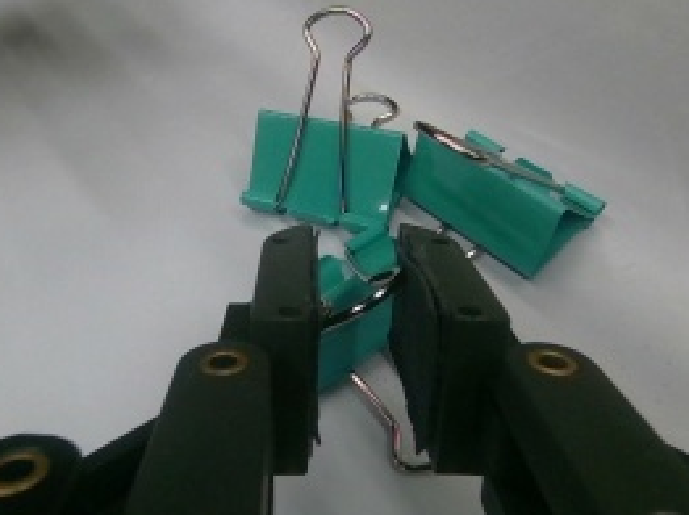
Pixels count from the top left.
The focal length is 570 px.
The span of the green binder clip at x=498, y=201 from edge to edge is 2 cm.
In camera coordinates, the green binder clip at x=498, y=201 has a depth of 13 cm.
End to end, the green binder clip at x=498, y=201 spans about 4 cm.
